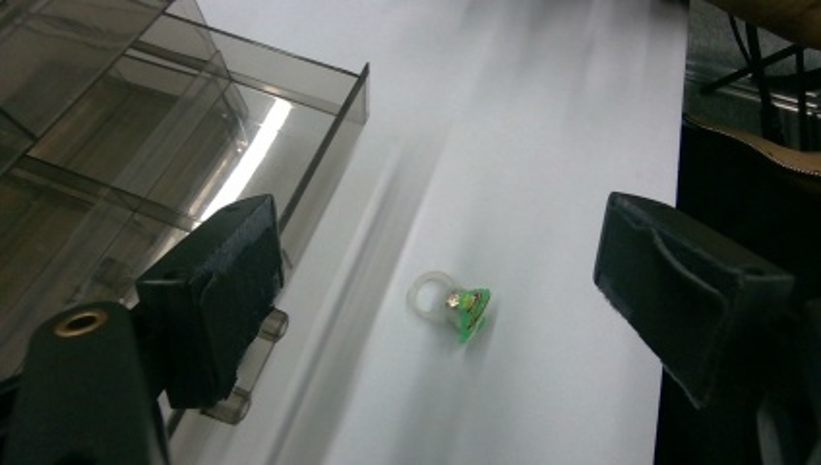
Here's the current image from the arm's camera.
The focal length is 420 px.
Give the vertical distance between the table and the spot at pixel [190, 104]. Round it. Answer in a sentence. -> Measured up from the table, the spot at pixel [190, 104] is at 4 cm.
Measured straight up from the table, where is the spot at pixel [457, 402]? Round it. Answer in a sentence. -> The spot at pixel [457, 402] is 0 cm above the table.
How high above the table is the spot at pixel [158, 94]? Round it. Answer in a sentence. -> Relative to the table, the height of the spot at pixel [158, 94] is 5 cm.
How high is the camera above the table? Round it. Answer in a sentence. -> The lens's height over the table is 18 cm.
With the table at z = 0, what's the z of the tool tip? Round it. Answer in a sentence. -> The fingertips are 8 cm off the table.
